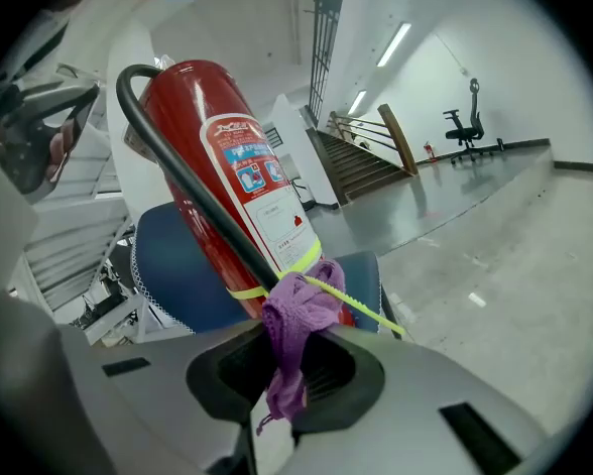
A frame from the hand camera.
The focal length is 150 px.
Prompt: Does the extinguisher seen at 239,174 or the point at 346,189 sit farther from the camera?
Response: For the extinguisher seen at 239,174 versus the point at 346,189, the deeper object is the point at 346,189.

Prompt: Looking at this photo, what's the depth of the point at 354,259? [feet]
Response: The point at 354,259 has a depth from the camera of 1.3 feet.

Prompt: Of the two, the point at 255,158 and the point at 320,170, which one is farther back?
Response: Of the two, the point at 255,158 and the point at 320,170, the farther is the point at 320,170.

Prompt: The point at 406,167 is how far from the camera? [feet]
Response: The picture puts the point at 406,167 at a depth of 6.6 feet.

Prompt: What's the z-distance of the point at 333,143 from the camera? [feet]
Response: The range from the camera to the point at 333,143 is 12.8 feet.

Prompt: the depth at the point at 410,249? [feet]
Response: The range from the camera to the point at 410,249 is 1.7 feet.

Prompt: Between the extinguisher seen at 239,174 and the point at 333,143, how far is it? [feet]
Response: The estimated distance from the extinguisher seen at 239,174 to the point at 333,143 is 15.6 feet.

